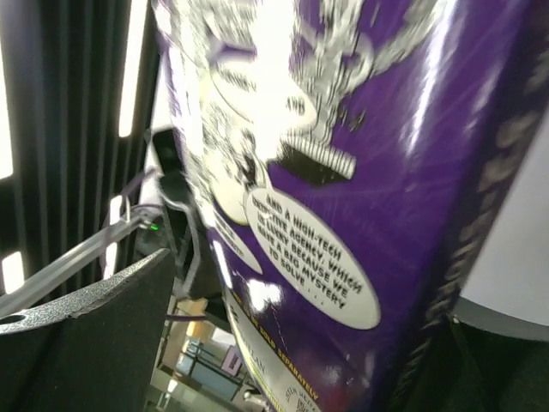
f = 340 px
Work out how much farther point column 9, row 184 lies from the camera than point column 517, row 232 does. 1.23 meters
how far away is point column 105, row 56 from the camera in this shot 1.93 meters
is point column 27, row 73 nearer to camera compared to point column 108, row 143
Return a boolean. true
What is the distance between the camera and point column 98, row 193? 2.43 meters
Where along the depth axis is point column 58, row 352, counting from the camera? 0.07 meters
